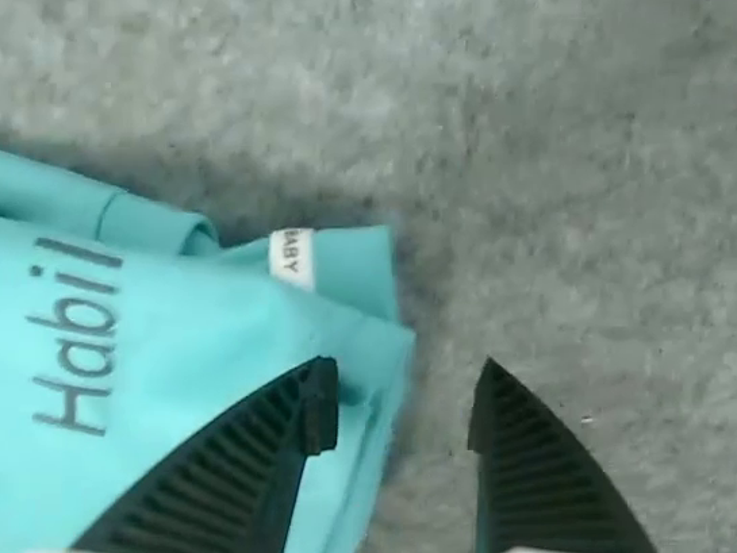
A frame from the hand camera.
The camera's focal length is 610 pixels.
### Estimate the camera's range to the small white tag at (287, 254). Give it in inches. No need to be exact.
6

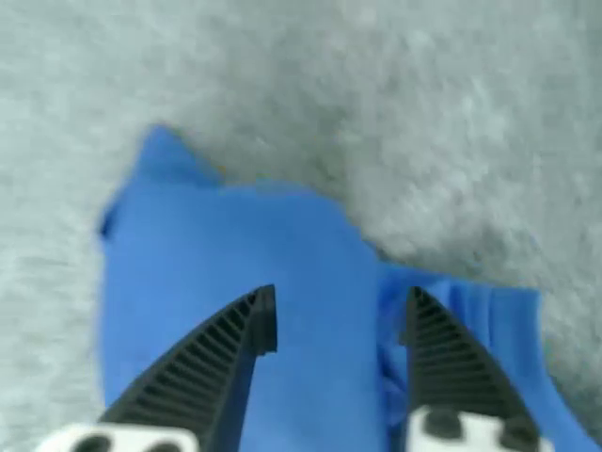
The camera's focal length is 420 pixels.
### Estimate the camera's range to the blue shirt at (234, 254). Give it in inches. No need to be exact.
8

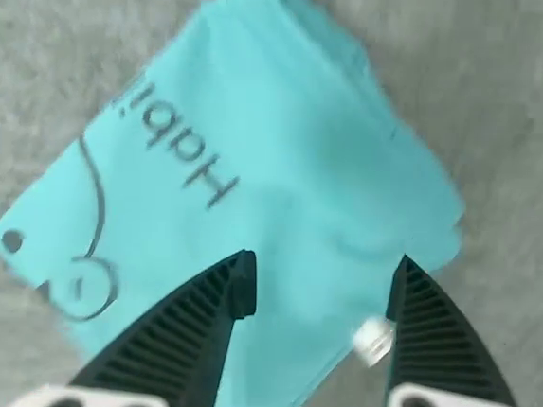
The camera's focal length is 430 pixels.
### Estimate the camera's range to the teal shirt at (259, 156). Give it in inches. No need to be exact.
7

